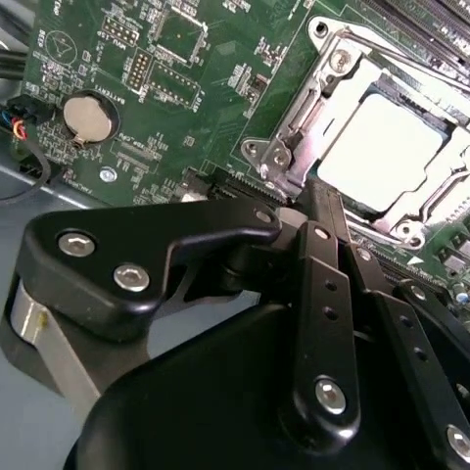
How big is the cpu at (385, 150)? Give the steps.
Physical size ≈ 4.4 cm
Endpoints: (353, 199), (412, 111)
Size in pixels = √((412 − 353)² + (199 − 111)²) = 106 px
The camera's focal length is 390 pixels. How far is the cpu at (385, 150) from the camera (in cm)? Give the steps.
Distance = focal length × physical size / size in pixels = 390 × 4.4 / 106 = 16.2 cm
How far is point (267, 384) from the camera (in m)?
0.068
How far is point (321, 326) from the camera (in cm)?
7.7
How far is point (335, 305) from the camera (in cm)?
8.6
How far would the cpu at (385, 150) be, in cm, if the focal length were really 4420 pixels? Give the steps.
Distance = focal length × physical size / size in pixels = 4420 × 4.4 / 106 = 183.5 cm
